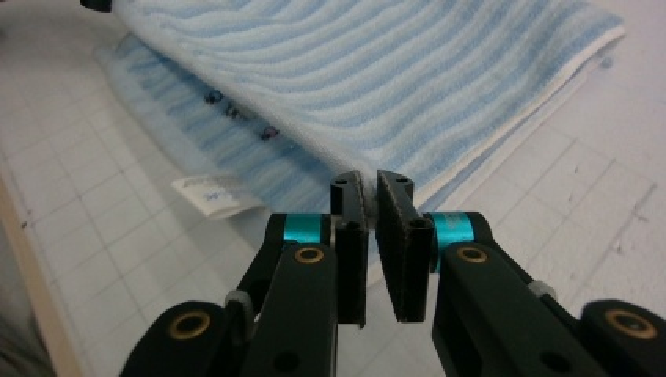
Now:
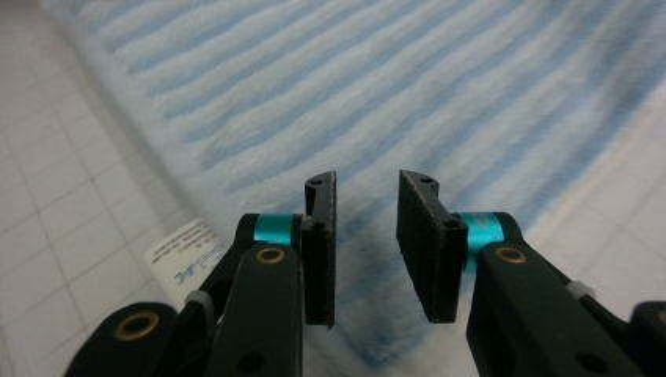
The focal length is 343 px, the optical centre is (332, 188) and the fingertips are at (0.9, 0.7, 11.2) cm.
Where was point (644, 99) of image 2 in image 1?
[556, 72]
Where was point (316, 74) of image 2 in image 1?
[314, 73]
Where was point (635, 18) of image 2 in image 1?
[552, 24]
